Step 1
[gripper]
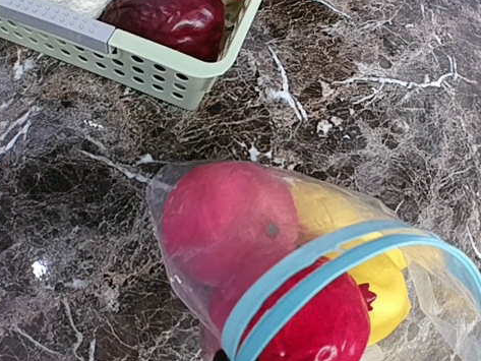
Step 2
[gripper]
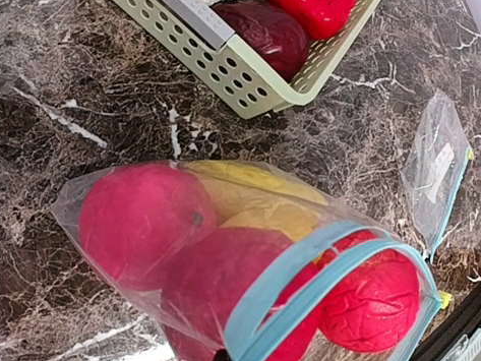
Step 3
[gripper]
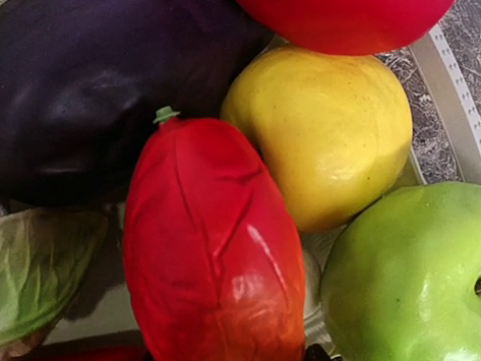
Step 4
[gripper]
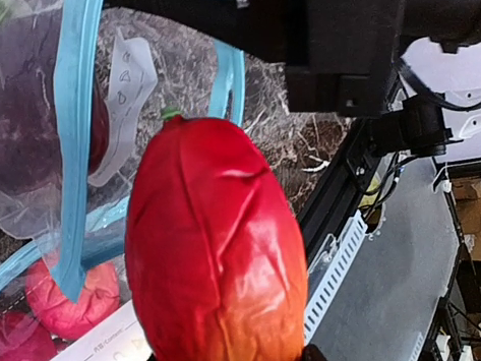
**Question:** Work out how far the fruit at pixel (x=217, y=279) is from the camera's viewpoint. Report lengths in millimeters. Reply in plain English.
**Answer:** Looks like 68mm.

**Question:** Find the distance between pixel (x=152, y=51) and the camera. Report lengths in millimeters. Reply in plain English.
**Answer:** Looks like 306mm.

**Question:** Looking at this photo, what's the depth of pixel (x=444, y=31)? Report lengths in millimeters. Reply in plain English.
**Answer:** 87mm from the camera.

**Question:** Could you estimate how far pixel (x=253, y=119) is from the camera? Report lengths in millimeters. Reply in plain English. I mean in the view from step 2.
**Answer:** That's 295mm.

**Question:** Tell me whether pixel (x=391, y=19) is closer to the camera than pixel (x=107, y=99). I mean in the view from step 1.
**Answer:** no

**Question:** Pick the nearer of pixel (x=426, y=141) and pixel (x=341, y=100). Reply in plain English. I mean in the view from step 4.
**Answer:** Pixel (x=341, y=100) is closer to the camera.

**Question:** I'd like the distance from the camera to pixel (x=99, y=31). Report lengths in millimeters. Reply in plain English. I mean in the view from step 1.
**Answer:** Estimated at 159mm.

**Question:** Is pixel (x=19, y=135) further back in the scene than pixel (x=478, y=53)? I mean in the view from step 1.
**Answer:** no

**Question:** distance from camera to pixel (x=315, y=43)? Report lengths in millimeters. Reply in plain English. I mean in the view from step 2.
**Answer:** Close to 270mm.

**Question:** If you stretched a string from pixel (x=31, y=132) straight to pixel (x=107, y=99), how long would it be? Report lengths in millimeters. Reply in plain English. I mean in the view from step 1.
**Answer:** 62mm or so.

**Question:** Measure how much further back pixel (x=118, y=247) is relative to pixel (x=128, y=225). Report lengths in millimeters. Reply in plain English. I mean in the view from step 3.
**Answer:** Around 70mm, I think.

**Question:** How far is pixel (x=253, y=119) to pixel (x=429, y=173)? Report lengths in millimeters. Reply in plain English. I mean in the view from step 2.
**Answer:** Roughly 241mm.

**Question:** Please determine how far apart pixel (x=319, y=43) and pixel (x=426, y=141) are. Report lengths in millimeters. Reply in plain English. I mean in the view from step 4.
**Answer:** Roughly 418mm.

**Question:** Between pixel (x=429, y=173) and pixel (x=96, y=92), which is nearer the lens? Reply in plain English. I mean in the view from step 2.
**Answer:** Pixel (x=96, y=92).

